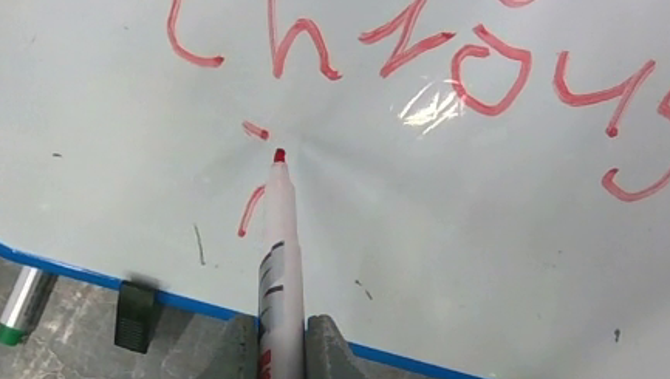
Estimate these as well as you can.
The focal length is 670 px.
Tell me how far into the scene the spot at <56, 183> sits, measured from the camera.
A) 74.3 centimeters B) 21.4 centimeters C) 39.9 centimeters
B
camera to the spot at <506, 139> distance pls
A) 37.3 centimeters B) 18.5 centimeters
B
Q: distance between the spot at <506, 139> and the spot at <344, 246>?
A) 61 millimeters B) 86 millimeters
A
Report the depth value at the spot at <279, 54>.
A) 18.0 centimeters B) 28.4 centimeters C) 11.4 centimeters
A
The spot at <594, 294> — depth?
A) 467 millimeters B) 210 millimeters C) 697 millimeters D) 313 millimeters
B
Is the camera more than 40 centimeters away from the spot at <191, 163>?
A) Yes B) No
B
